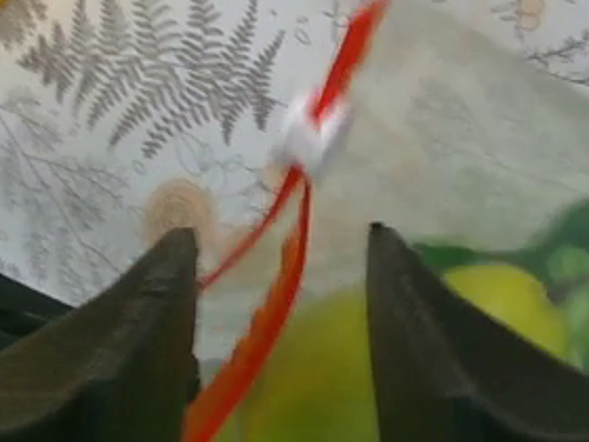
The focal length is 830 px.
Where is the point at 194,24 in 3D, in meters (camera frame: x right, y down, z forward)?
(-0.051, -0.099, 0.411)

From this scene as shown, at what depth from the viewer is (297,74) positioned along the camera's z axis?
15.27 inches

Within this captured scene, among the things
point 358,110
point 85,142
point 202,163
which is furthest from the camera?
point 85,142

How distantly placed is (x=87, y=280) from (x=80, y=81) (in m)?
0.105

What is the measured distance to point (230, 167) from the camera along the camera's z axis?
397 millimetres

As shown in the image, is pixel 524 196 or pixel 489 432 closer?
pixel 489 432

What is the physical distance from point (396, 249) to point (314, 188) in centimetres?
25.2

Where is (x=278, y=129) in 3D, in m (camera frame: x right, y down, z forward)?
(-0.007, -0.044, 0.389)

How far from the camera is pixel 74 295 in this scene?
1.390 feet

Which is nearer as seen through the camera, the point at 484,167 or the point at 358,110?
the point at 484,167

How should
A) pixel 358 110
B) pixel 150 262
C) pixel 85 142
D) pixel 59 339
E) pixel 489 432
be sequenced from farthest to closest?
pixel 85 142, pixel 358 110, pixel 150 262, pixel 59 339, pixel 489 432

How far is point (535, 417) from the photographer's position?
69 millimetres

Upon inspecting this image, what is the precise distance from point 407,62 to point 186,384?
10.48 inches

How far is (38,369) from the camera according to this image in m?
0.085

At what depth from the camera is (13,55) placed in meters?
0.452

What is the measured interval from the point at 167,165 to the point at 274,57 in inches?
2.97

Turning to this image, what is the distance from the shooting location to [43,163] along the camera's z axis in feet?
1.437

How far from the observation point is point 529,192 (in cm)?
34.6

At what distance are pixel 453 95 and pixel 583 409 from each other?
30.0cm

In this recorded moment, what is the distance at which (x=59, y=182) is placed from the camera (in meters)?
0.433

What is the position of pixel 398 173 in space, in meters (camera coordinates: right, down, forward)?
(0.046, -0.021, 0.367)

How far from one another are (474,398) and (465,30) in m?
0.307

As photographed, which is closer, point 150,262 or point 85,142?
point 150,262
